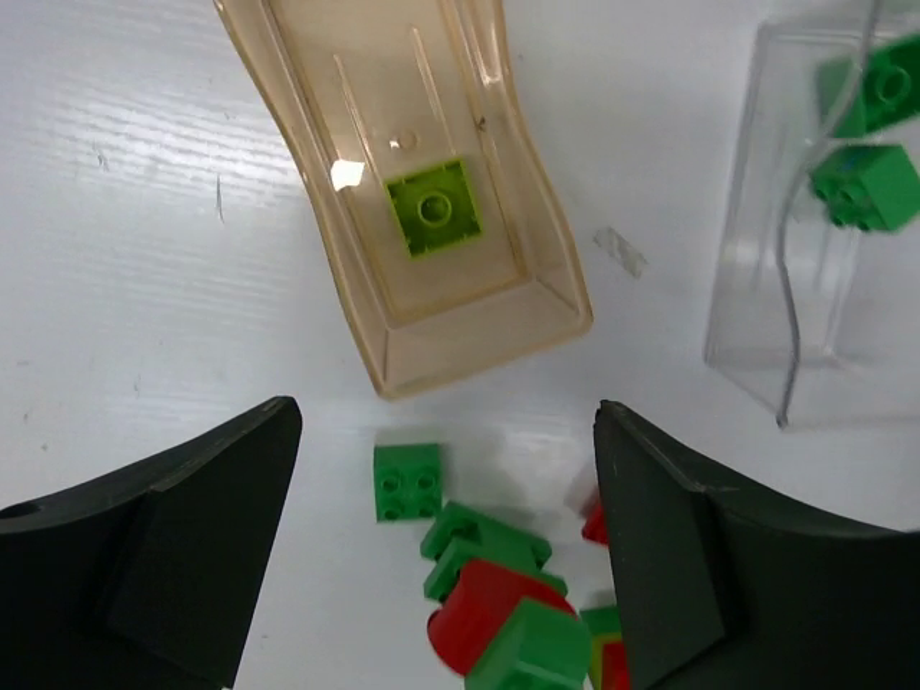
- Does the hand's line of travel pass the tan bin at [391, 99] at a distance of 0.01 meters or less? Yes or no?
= No.
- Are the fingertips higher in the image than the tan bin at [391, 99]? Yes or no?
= No.
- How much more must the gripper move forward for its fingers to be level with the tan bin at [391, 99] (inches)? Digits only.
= 5.5
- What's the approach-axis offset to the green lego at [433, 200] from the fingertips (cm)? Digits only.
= 10.5
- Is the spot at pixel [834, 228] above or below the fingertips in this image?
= Above.
